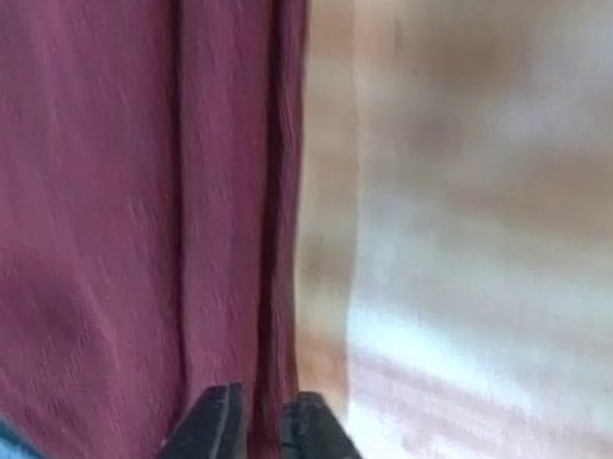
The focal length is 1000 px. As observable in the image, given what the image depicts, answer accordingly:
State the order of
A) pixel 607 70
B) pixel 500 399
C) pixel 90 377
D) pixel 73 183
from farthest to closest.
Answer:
pixel 90 377 → pixel 73 183 → pixel 500 399 → pixel 607 70

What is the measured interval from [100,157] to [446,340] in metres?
0.071

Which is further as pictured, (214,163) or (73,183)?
(73,183)

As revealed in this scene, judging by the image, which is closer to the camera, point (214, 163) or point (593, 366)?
point (593, 366)

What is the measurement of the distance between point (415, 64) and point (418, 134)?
0.010m

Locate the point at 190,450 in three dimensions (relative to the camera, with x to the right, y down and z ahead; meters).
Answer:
(-0.013, 0.025, 0.112)

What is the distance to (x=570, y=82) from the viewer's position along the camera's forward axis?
0.130 metres

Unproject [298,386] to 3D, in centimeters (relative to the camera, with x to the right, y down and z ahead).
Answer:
(-0.2, 3.0, 18.6)

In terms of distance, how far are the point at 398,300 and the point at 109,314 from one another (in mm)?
71

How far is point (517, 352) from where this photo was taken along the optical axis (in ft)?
0.503

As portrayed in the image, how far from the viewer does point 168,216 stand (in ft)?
0.596

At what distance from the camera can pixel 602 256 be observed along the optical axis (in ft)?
0.453

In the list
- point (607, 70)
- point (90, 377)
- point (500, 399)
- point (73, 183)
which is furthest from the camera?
point (90, 377)

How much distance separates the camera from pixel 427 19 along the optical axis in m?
0.138

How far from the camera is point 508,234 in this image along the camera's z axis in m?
0.146

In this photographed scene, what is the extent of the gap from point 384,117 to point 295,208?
25mm

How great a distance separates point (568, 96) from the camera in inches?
5.17

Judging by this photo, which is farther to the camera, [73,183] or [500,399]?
[73,183]

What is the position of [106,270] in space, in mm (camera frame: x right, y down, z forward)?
(-40, 8, 199)

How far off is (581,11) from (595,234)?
0.030m

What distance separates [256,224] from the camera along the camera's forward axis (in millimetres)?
168

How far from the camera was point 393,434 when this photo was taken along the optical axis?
177 millimetres
